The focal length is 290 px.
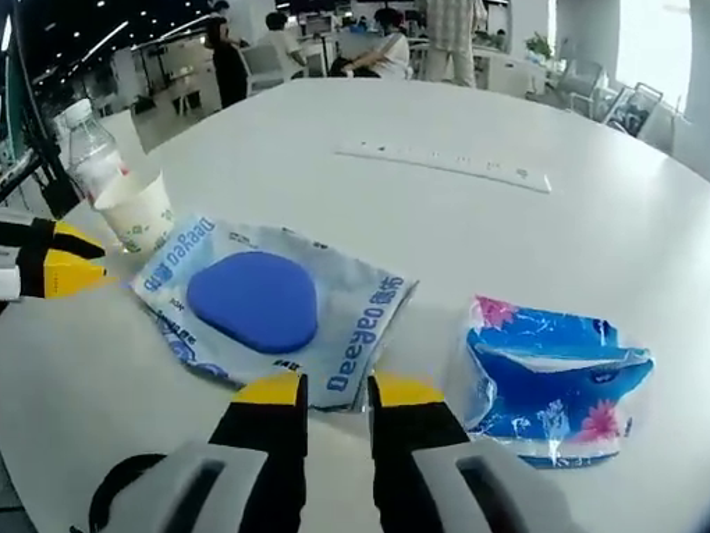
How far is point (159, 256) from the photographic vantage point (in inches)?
8.43

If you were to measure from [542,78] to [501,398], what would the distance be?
3.132m

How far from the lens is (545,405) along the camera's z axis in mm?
128

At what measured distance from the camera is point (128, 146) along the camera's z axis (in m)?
1.379

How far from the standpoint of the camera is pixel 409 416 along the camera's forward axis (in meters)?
0.078

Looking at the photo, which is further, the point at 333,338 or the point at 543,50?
the point at 543,50

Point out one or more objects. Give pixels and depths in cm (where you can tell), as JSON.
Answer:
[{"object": "cream paper cup", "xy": [144, 213], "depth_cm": 19.9}, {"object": "white strip", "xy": [443, 160], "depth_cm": 36.0}, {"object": "blue tissue pack", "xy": [551, 373], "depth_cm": 11.7}, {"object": "clear plastic bottle", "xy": [95, 160]}]

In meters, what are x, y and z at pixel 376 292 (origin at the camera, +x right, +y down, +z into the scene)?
(0.014, 0.017, 0.194)

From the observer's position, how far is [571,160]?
14.63 inches

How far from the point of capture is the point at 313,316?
7.40 inches

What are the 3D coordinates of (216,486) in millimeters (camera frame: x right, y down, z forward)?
(-29, 49, 46)

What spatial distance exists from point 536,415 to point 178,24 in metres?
6.735

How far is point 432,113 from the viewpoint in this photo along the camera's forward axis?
0.507 metres

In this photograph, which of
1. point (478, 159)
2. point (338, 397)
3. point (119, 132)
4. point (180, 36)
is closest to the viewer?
point (338, 397)

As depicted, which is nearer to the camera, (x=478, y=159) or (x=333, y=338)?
(x=333, y=338)

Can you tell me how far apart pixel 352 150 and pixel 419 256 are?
0.221 metres

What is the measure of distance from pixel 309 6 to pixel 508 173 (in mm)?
3546

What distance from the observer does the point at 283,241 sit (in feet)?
0.774
